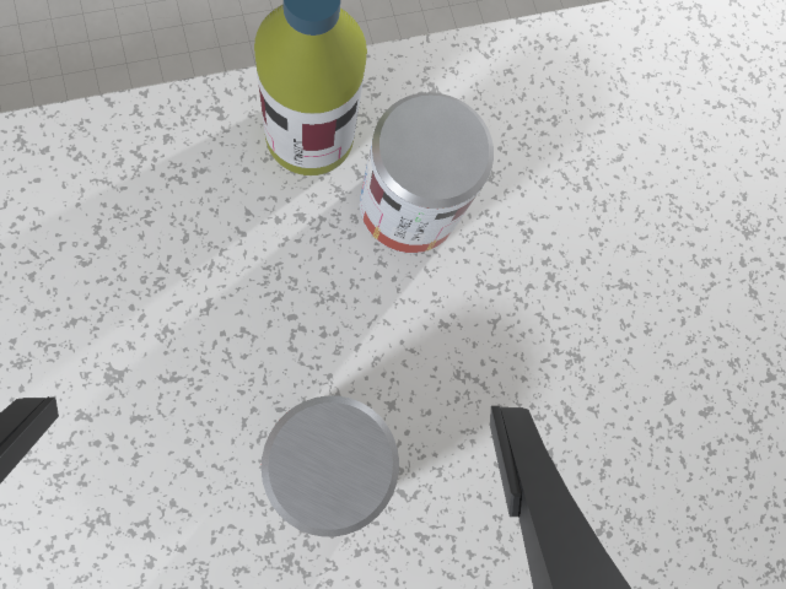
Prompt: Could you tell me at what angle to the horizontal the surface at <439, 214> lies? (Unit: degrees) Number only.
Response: 90

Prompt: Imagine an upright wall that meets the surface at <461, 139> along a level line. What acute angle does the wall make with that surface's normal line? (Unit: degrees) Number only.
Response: 0

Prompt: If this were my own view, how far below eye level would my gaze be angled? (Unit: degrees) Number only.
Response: 76

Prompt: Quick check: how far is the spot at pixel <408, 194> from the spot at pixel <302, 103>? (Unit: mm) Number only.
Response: 81

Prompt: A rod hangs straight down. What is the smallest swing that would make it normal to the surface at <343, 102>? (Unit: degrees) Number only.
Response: 90

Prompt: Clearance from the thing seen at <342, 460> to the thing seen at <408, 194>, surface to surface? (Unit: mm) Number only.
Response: 119

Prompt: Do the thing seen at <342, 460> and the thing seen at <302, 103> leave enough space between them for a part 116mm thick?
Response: yep

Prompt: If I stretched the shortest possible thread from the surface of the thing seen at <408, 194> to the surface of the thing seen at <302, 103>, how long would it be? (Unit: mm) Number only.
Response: 21

